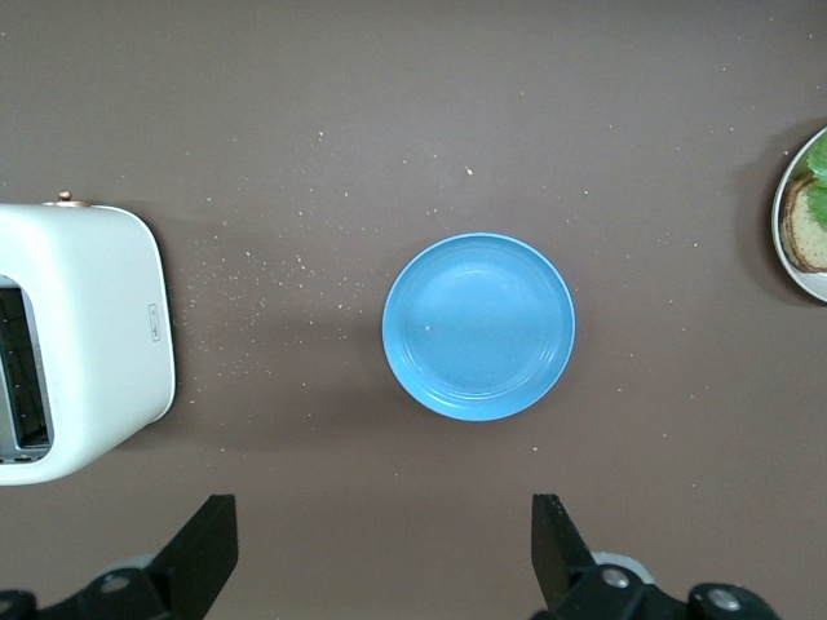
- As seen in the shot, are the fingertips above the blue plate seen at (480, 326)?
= no
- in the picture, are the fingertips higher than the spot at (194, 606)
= yes
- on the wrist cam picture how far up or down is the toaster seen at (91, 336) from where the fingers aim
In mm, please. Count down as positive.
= -25
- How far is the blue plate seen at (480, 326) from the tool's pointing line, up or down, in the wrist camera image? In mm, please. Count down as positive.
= -18
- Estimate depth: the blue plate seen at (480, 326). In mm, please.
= 532
